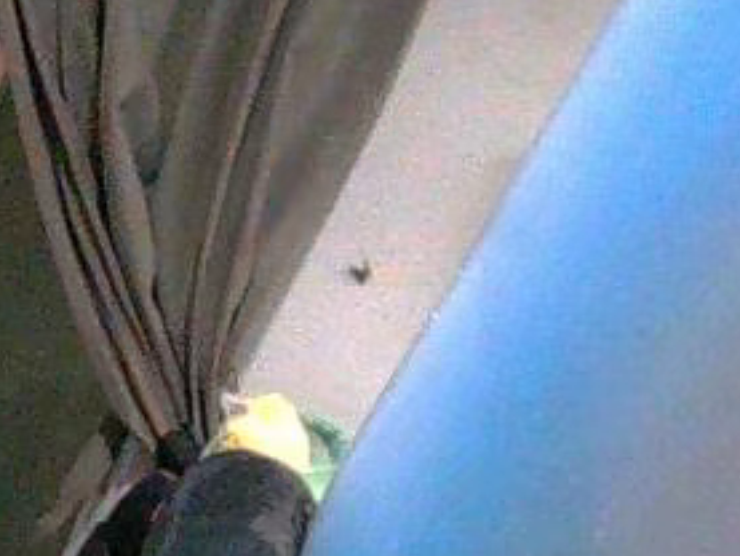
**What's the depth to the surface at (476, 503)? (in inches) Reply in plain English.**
The z-distance from the camera to the surface at (476, 503) is 2.4 inches.

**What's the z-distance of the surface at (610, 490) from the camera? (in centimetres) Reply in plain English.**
The range from the camera to the surface at (610, 490) is 6.0 centimetres.

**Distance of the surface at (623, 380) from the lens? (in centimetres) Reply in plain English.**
From the viewpoint of this photo, the surface at (623, 380) is 5.9 centimetres away.

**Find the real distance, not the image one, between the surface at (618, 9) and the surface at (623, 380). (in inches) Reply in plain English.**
Taking depth into account, the surface at (618, 9) and the surface at (623, 380) are 0.9 inches apart.

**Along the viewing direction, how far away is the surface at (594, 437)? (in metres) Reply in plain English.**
Measured from the camera, the surface at (594, 437) is 0.059 metres away.

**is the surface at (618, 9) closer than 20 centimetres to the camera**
Yep.

